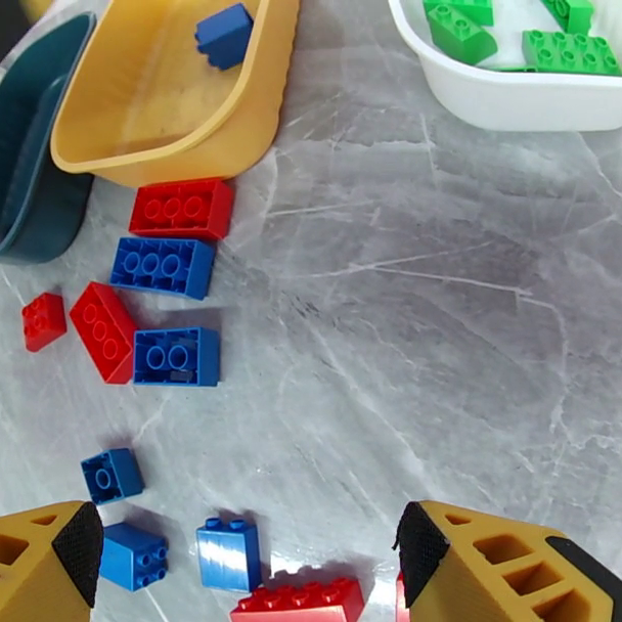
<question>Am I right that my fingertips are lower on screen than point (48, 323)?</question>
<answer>Yes.</answer>
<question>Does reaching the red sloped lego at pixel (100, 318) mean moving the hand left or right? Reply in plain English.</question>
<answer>Left, no doubt.</answer>
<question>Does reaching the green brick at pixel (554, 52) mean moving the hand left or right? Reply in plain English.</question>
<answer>Right, no doubt.</answer>
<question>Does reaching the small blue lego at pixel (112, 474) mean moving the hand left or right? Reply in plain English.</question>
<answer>Left, no doubt.</answer>
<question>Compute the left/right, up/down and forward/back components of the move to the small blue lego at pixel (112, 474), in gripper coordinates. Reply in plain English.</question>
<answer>Measured from the fingertips in the tool frame, the small blue lego at pixel (112, 474) lies 0.087 m left, 0.120 m down and 0.119 m forward.</answer>
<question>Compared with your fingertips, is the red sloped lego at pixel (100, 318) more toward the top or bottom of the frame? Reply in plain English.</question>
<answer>The red sloped lego at pixel (100, 318) is closer to the top edge than the fingertips.</answer>
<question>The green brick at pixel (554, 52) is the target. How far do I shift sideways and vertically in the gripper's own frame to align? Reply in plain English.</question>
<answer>The in-plane displacement from the gripper axis to the green brick at pixel (554, 52) amounts to 0.174 m right and 0.145 m up.</answer>
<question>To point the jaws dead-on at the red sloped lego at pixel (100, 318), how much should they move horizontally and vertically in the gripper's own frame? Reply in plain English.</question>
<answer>The gripper should go 0.097 m left and 0.043 m down.</answer>
